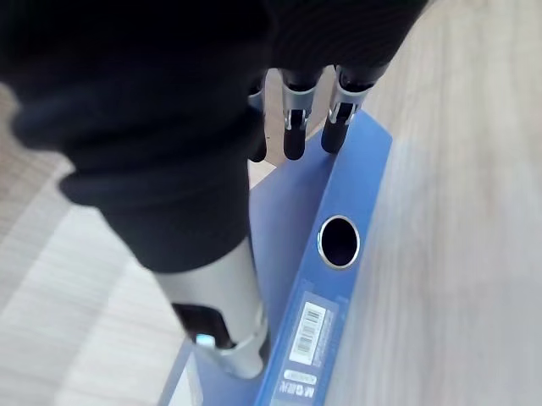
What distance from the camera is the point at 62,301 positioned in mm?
285

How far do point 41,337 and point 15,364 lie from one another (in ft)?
0.106

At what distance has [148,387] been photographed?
0.290 metres

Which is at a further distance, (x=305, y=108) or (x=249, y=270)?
(x=305, y=108)

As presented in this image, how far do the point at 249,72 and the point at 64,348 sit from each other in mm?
349

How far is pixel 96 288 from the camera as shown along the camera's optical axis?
0.299 metres

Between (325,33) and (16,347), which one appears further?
(16,347)

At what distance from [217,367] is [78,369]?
224 millimetres

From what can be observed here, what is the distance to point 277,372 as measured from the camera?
10.7 cm

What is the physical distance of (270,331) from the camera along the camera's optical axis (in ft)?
0.405

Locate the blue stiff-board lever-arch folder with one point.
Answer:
(356,181)

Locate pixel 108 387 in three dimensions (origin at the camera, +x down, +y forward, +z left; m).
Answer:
(0.189, 0.277, 0.165)

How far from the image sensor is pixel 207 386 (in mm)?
145

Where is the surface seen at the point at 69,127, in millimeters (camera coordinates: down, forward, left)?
(-14, 44, 33)

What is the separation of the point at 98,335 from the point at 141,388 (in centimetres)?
7.7

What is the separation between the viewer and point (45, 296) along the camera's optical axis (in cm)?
28.3

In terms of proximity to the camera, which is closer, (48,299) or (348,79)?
(348,79)

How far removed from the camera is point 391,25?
62 millimetres
